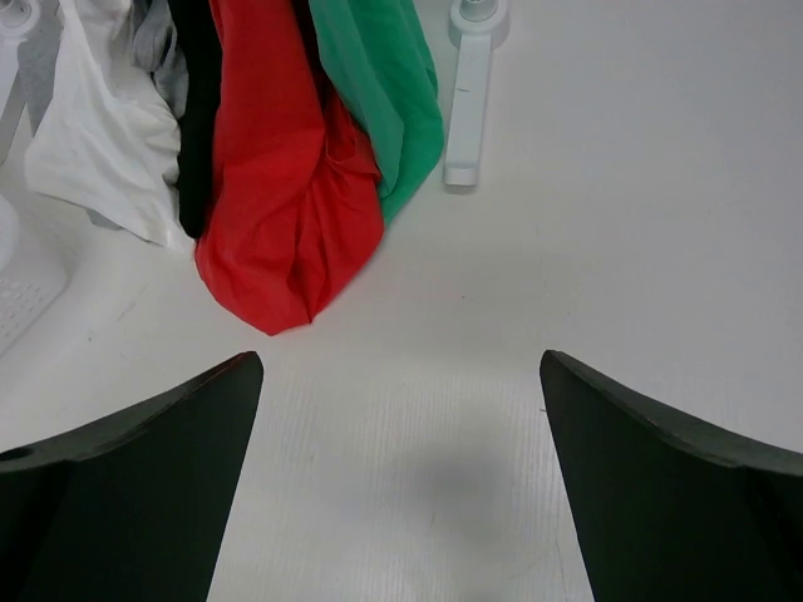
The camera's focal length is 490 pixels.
To line up with the red garment near column 296, row 226, the gripper should sidestep left.
The side of the image the red garment near column 296, row 226 must move toward to reach the white lattice basket near column 31, row 275 is the left.
